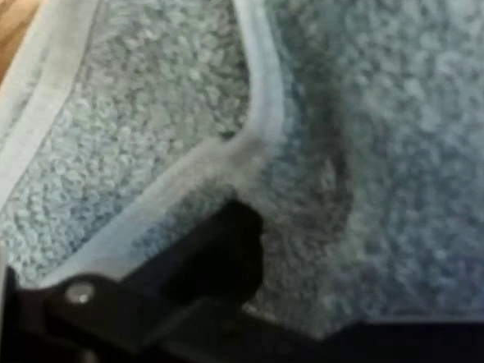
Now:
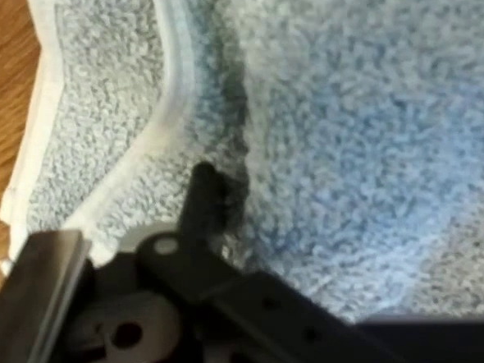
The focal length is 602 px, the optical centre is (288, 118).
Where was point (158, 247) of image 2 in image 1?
on the gripper
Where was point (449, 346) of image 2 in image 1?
on the gripper
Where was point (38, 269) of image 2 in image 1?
on the gripper
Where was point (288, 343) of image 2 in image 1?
on the gripper
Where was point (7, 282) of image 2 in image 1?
on the gripper
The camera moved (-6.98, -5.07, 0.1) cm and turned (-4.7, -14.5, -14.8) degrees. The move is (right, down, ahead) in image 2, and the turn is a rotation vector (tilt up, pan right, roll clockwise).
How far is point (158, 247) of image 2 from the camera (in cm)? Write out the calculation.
Match in image 1: it moves with the camera, so can't triangulate
Depth ≈ 11.3 cm
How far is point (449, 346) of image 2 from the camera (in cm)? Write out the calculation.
Match in image 1: it moves with the camera, so can't triangulate
Depth ≈ 9.0 cm
